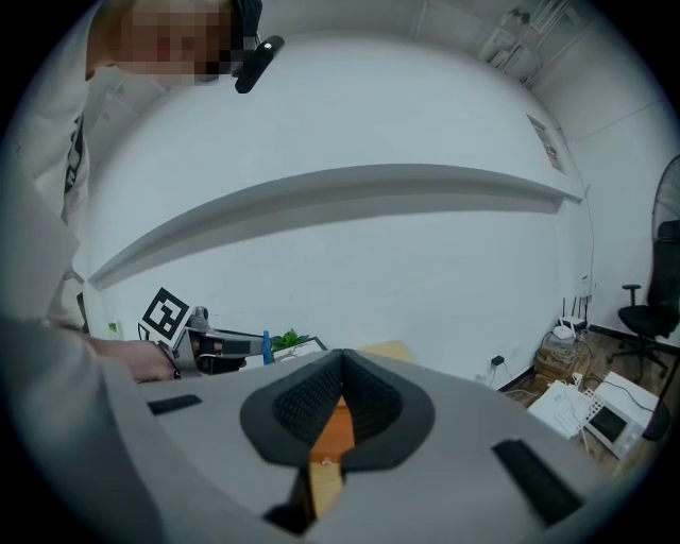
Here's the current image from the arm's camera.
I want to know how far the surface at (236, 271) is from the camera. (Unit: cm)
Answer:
Approx. 71.1 cm.
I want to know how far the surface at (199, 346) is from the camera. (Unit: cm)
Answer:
Approx. 17.0 cm.
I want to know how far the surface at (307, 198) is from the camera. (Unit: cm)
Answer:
Approx. 69.8 cm.
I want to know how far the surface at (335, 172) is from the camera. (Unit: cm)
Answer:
Approx. 55.9 cm.
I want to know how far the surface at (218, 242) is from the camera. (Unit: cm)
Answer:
Approx. 70.4 cm.
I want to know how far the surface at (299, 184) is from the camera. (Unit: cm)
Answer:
Approx. 60.0 cm.
